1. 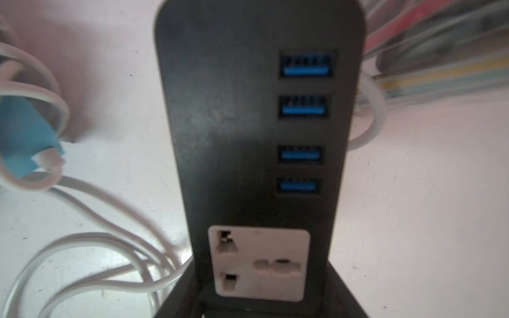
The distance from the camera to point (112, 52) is 16.9 cm.
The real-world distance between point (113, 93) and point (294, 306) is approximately 19.2 cm.
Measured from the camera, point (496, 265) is 19.2 cm away.
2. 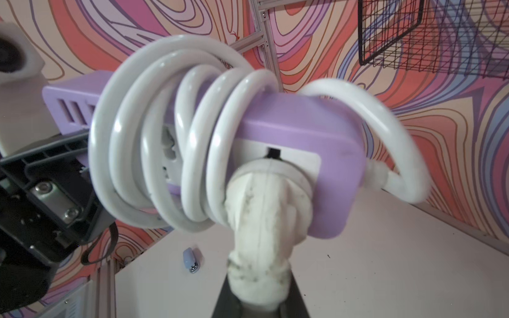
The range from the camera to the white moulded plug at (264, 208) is 6.3 cm.
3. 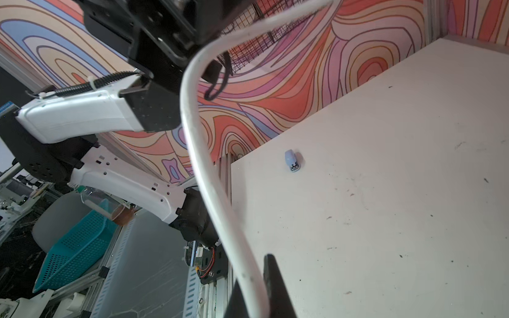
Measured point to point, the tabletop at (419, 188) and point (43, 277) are 134.8 cm apart.
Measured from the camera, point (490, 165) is 32.5 cm away.
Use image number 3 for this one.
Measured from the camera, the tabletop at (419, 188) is 36.0 cm away.
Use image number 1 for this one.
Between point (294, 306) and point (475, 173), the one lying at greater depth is point (475, 173).
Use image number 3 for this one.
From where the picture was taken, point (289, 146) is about 61.2 cm away.
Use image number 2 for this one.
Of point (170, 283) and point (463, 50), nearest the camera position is point (463, 50).
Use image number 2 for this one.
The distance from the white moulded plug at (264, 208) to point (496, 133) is 50.9 cm.
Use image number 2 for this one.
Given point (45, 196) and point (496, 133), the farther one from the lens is point (496, 133).
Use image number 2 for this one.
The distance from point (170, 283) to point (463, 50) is 75.6 cm.
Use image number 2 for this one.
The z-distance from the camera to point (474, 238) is 41.6 cm.
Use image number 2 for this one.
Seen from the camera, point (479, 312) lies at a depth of 34.4 cm.
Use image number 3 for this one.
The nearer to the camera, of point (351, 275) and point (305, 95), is point (351, 275).
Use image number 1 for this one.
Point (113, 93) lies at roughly 17.2 cm from the camera.
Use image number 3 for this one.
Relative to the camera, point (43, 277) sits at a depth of 89.3 cm.
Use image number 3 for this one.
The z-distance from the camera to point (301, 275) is 38.2 cm.
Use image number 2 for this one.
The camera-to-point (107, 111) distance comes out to 7.7 cm.
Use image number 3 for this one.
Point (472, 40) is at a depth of 49.3 cm.
